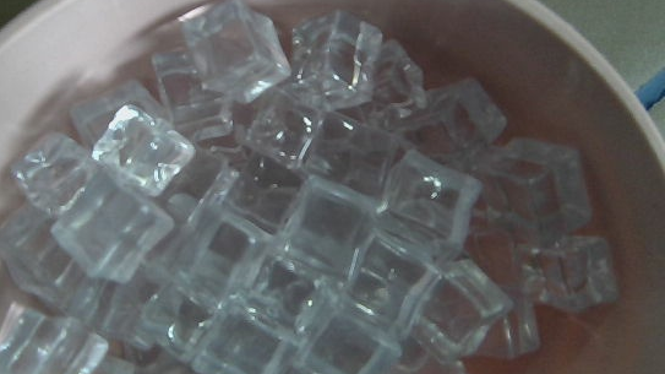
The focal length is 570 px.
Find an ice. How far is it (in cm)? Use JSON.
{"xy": [233, 43], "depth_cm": 15.7}
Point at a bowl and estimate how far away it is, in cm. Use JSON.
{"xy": [464, 22], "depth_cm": 14.4}
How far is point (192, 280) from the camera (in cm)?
16.9
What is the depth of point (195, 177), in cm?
16.7
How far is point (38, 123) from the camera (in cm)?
16.5
